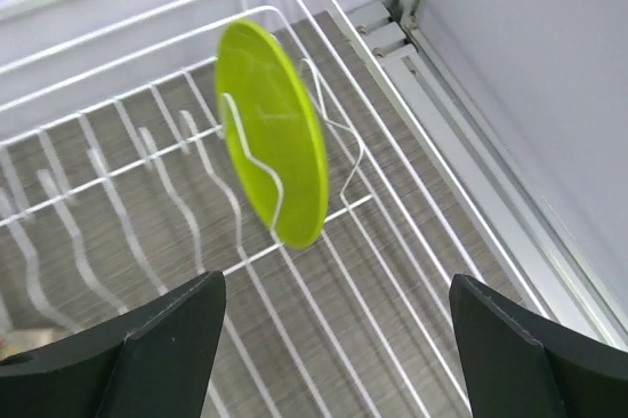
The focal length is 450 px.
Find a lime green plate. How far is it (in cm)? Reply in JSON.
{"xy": [254, 72], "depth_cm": 28.8}
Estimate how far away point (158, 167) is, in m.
0.356
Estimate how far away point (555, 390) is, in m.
0.078
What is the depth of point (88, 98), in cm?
35.8
